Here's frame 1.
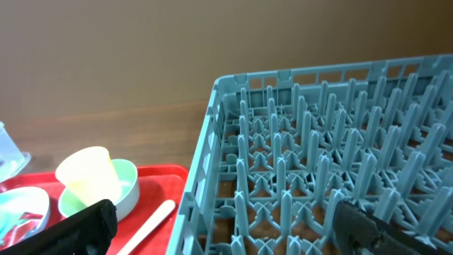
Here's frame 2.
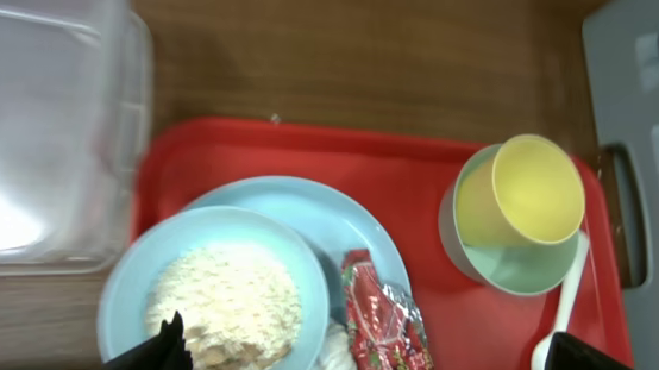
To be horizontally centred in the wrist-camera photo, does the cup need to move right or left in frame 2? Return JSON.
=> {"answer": "left"}
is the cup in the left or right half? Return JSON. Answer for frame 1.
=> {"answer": "left"}
